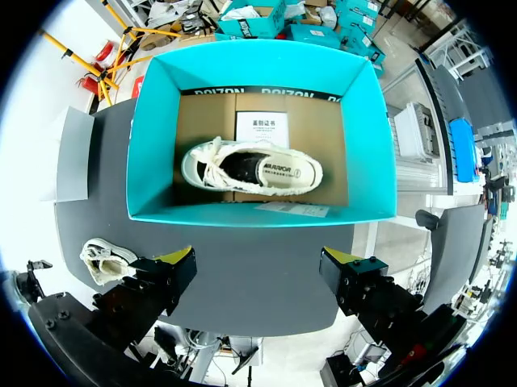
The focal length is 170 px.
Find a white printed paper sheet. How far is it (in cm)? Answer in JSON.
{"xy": [262, 127], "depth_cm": 34.7}
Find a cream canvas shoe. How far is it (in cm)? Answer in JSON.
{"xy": [212, 164], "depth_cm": 26.1}
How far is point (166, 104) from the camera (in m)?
0.28
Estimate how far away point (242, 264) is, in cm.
34.9
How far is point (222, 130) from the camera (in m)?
0.35
